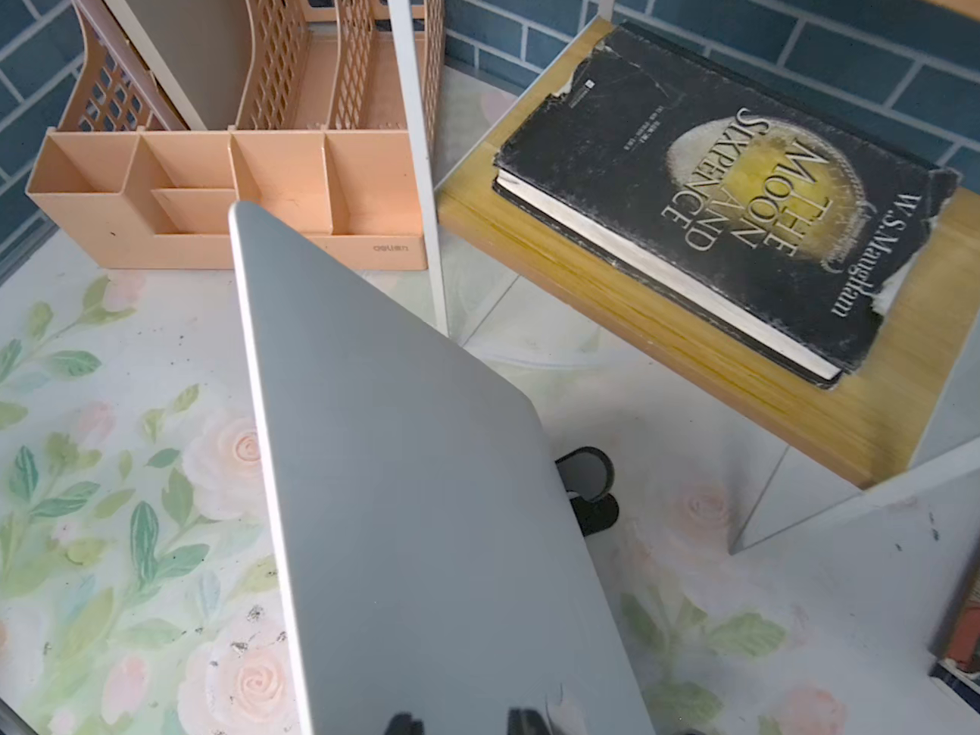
How far away from the viewer does the dark-covered book @ (x=735, y=199) sit, in cm? Roughly is fine.
28 cm
Looking at this picture, how long is the dark-covered book @ (x=735, y=199), in cm? Roughly is fine.
21 cm
